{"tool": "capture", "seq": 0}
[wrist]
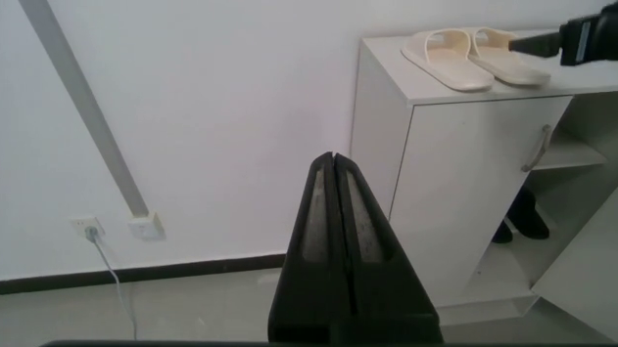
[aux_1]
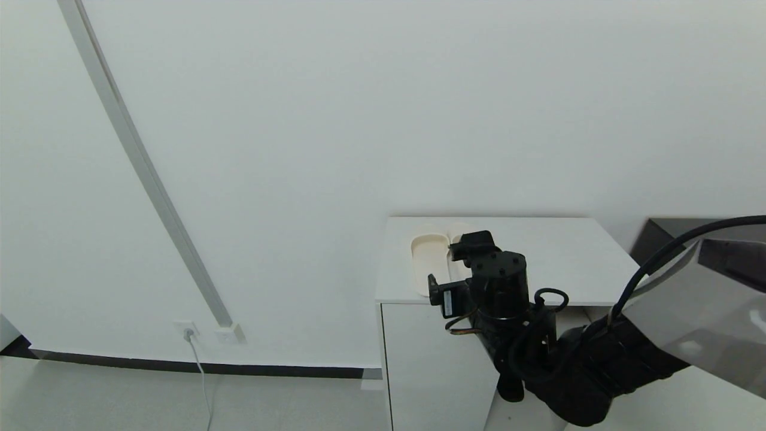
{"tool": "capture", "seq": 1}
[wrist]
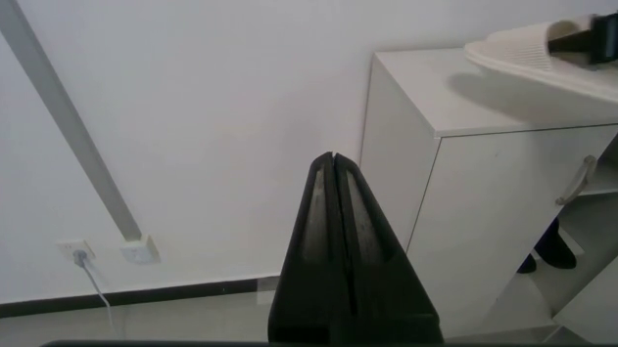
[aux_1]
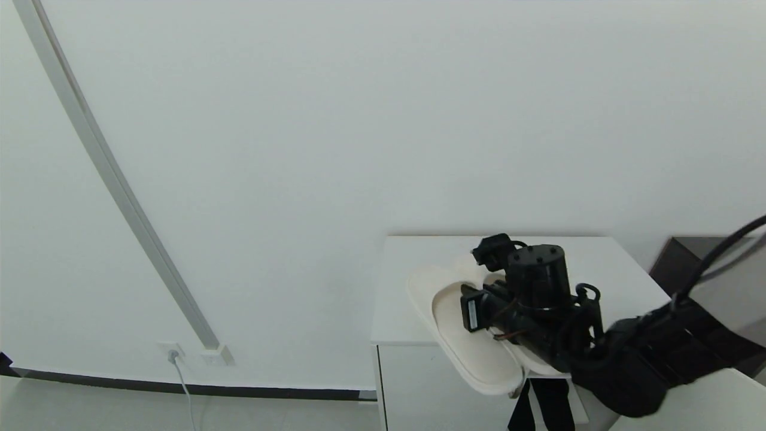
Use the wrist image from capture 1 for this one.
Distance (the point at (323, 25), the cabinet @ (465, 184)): 11.7 inches
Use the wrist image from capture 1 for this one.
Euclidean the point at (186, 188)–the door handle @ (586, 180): 23.8 inches
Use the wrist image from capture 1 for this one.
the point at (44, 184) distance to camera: 22.2 inches
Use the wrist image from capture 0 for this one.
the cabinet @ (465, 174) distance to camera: 17.3 inches
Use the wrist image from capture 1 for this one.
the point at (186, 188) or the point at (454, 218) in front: the point at (454, 218)
